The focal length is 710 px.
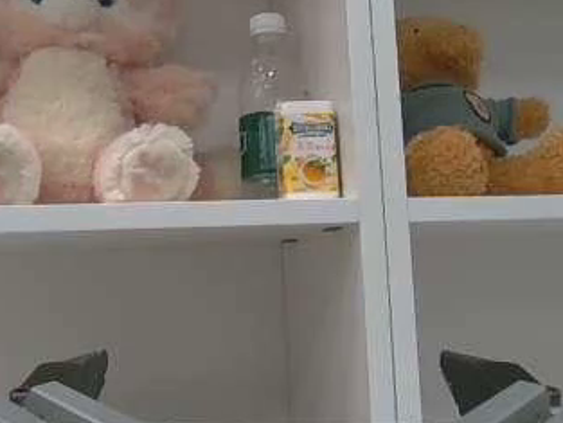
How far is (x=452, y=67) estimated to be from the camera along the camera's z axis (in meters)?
0.69

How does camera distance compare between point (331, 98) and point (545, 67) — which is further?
point (545, 67)

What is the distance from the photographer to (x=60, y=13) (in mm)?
588

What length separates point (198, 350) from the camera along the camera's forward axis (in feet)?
2.34

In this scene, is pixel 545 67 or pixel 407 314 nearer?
pixel 407 314

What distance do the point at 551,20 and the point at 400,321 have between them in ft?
1.67

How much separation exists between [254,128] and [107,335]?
260 mm

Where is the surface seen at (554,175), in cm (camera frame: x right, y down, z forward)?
(23.1, -3.1, 60.9)

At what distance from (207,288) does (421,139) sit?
11.04 inches

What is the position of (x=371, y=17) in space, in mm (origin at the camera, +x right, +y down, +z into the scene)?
(67, -147, 534)

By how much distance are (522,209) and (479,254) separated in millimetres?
256

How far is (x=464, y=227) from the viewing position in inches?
23.49

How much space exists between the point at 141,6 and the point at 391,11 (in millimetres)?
243

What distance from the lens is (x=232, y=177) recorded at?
2.210 ft

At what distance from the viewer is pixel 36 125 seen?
21.84 inches

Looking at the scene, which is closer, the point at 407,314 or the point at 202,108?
the point at 407,314

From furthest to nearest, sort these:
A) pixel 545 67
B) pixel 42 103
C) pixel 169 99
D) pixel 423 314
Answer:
1. pixel 545 67
2. pixel 423 314
3. pixel 169 99
4. pixel 42 103

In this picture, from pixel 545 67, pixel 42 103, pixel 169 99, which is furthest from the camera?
pixel 545 67

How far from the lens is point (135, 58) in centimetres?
62.9

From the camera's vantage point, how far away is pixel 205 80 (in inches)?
24.46

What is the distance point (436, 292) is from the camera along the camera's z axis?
2.557ft

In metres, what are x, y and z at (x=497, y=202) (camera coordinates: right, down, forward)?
(0.163, -0.007, 0.543)

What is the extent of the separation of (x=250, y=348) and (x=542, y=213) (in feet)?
1.06
